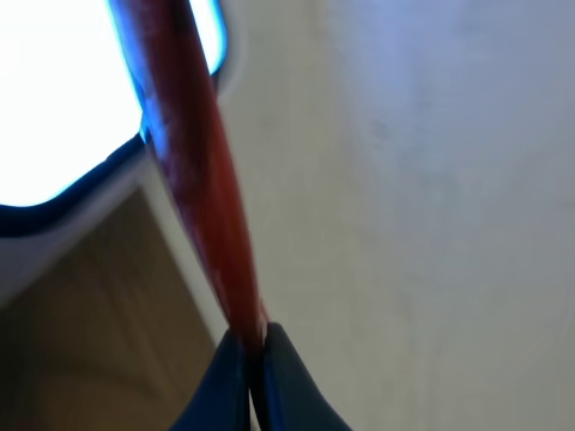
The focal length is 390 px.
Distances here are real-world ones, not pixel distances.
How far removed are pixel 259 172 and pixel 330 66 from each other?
64 millimetres

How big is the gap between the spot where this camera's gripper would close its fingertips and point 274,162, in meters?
0.113

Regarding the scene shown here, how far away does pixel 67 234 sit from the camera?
0.287 ft

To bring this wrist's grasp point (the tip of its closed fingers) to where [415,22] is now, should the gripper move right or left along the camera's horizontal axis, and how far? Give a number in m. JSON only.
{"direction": "right", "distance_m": 0.054}

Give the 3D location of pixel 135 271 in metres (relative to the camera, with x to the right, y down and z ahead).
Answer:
(-0.088, 0.032, 0.217)

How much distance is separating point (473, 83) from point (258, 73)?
82mm

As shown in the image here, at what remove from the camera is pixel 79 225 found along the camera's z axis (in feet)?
0.297

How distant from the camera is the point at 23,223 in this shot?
0.249 feet

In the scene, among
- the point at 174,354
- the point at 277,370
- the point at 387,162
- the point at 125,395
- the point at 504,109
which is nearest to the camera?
the point at 277,370

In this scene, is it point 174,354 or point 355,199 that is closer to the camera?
point 355,199

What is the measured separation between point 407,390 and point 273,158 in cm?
20.8

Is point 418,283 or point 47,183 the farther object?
point 418,283

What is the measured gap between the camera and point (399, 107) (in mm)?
159

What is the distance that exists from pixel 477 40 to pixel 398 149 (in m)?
0.048

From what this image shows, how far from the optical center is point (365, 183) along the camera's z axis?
18.6cm

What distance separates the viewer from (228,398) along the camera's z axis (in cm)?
6.2

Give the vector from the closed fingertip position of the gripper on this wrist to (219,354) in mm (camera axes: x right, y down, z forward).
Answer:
(-3, -7, -18)

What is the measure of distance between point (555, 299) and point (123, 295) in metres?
0.220

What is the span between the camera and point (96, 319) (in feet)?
0.611

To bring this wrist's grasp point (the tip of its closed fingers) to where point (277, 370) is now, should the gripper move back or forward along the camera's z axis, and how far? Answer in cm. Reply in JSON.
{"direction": "back", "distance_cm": 2.4}

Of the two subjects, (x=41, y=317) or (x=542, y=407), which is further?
(x=542, y=407)

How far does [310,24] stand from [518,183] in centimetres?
10.6

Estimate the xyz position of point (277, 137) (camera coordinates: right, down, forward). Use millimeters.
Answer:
(-5, -36, 181)

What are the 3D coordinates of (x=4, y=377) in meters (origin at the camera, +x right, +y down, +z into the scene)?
(-0.109, 0.063, 0.138)

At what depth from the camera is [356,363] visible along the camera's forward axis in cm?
28.6

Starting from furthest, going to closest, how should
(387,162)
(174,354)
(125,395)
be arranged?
(174,354), (125,395), (387,162)

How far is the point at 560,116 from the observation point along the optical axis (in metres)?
0.148
